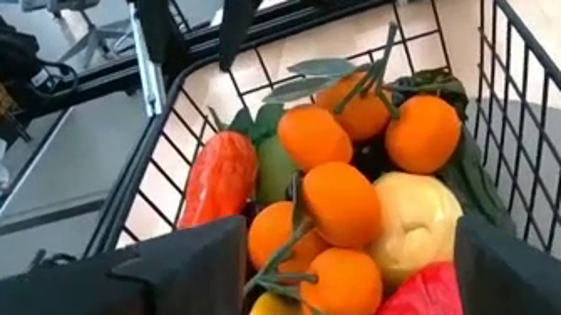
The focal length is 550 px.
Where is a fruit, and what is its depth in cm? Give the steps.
Location: (424, 131)
Edges: (392, 119), (453, 150)
Size in pixels = √((453 - 392)² + (150 - 119)²) = 68 px
Actual size ≈ 3.8 cm
Distance from the camera = focal length · actual size / size in pixels = 550 · 3.8 / 68 = 30.7 cm
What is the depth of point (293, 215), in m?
0.259
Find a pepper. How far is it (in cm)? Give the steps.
Location: (223, 173)
Edges: (189, 175), (251, 189)
Size in pixels = √((251 - 189)² + (189 - 175)²) = 64 px
Actual size ≈ 3.8 cm
Distance from the camera = focal length · actual size / size in pixels = 550 · 3.8 / 64 = 32.7 cm
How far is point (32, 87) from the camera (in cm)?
78.2
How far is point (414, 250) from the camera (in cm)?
25.8
